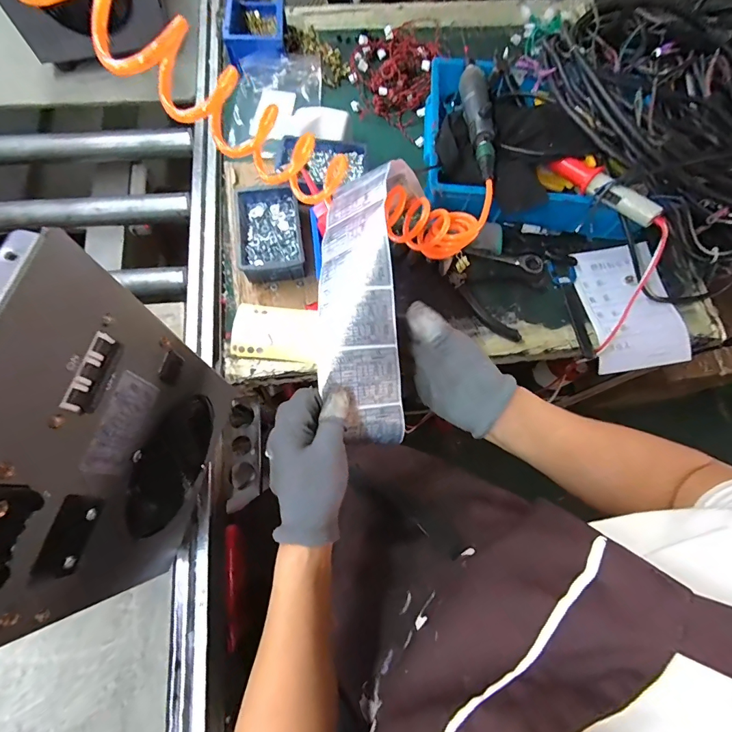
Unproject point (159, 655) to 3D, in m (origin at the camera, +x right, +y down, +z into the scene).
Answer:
(-0.250, 0.350, 0.475)

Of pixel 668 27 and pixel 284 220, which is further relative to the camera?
pixel 668 27

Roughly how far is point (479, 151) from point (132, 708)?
84.8 cm

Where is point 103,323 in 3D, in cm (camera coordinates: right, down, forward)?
(-17.1, -2.7, 25.6)

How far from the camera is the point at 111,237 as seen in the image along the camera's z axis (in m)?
0.912

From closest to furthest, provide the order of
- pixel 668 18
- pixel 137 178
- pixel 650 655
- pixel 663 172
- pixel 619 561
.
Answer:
pixel 650 655 → pixel 619 561 → pixel 663 172 → pixel 668 18 → pixel 137 178

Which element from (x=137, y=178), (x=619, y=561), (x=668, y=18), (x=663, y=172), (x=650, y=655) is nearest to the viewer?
(x=650, y=655)

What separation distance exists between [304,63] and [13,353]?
0.783 meters

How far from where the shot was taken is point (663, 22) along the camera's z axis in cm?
69.7

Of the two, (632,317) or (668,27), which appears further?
(668,27)

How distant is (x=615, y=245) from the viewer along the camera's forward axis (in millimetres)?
633

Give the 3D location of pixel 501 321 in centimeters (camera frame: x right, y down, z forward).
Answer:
(21.0, -6.9, 60.8)

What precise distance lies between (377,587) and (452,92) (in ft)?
2.546

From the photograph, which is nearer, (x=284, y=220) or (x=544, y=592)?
(x=544, y=592)

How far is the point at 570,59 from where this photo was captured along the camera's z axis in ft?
1.938

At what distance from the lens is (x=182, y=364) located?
0.366 meters

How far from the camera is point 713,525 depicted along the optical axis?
0.624 feet

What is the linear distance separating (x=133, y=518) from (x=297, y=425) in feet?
0.602

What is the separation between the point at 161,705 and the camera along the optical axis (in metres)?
0.459

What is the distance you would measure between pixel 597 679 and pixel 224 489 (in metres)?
0.513

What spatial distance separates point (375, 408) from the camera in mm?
355

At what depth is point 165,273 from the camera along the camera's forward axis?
25.39 inches

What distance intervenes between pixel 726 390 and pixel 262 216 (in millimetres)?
1670
